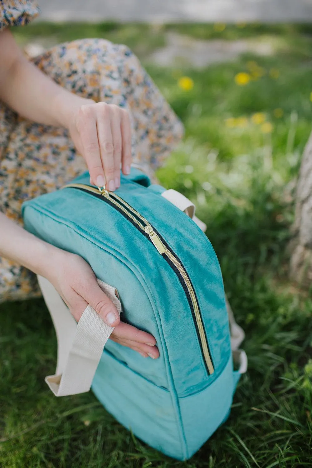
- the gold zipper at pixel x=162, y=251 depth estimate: 64.4 centimeters
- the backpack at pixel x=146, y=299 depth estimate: 63.6 centimeters
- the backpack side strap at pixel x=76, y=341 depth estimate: 67.5 centimeters
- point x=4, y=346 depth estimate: 96.4 centimeters
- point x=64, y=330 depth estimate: 78.9 centimeters
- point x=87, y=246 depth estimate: 67.1 centimeters
